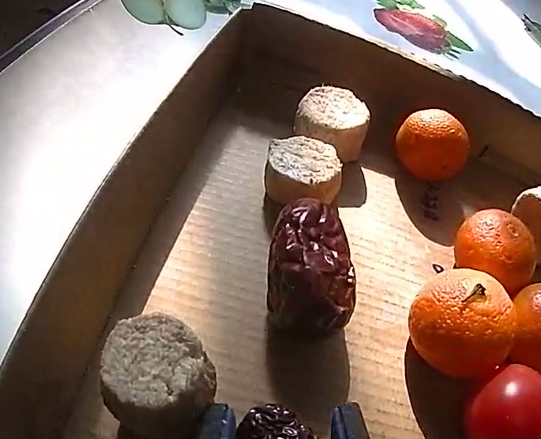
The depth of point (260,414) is 11.6 cm.
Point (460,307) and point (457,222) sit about 7.1 cm from each other.
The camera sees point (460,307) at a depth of 13.3 cm.
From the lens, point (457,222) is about 19.5 cm away.
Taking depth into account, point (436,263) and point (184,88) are 11.2 cm apart.
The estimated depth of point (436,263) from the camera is 17.7 cm.
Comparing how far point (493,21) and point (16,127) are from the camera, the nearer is point (16,127).
